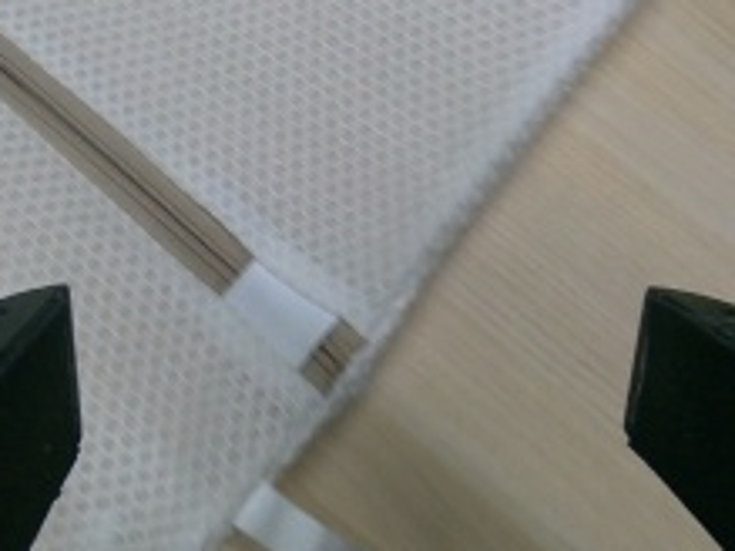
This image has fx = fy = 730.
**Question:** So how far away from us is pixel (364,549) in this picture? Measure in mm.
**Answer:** 157 mm

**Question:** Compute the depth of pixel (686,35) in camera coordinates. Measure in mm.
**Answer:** 186 mm

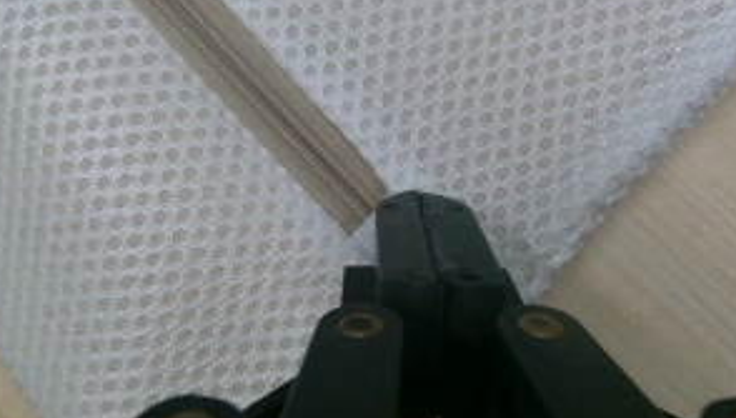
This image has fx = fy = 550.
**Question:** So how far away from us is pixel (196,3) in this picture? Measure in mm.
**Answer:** 123 mm

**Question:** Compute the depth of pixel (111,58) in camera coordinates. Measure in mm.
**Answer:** 125 mm

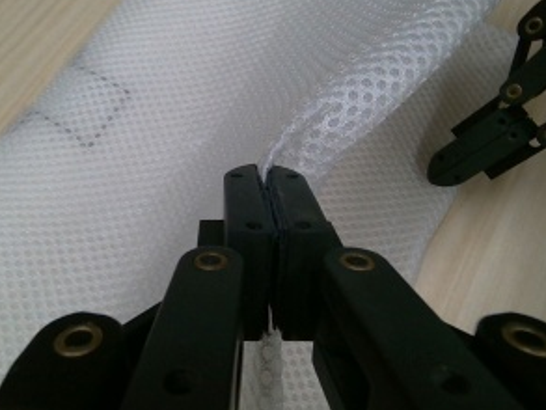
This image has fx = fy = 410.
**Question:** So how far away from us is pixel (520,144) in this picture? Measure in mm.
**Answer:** 161 mm

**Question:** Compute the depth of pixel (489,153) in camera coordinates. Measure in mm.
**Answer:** 168 mm

